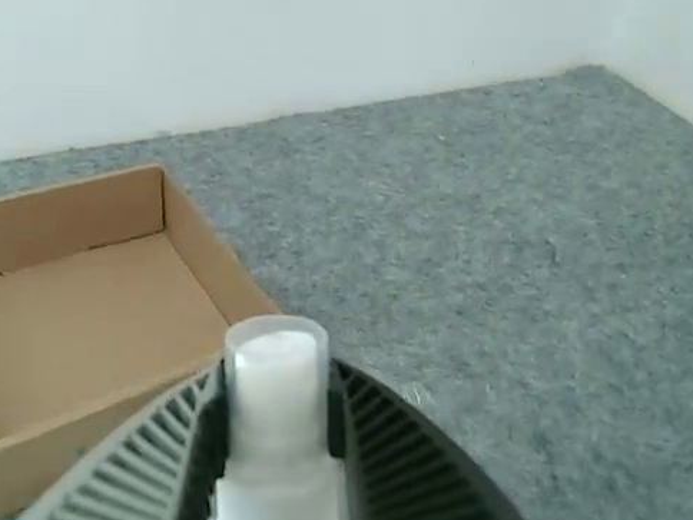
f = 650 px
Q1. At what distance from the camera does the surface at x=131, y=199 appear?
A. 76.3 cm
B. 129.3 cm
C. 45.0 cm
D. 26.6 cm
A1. C

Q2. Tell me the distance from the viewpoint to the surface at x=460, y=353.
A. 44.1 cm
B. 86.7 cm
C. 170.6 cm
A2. A

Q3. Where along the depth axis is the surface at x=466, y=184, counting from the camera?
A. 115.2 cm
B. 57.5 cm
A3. B

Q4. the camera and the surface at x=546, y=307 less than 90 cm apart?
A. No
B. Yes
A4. B

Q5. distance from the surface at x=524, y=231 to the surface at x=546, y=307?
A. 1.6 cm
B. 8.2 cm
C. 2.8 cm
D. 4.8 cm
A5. B

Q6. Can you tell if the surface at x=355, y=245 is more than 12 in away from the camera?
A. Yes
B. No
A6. A

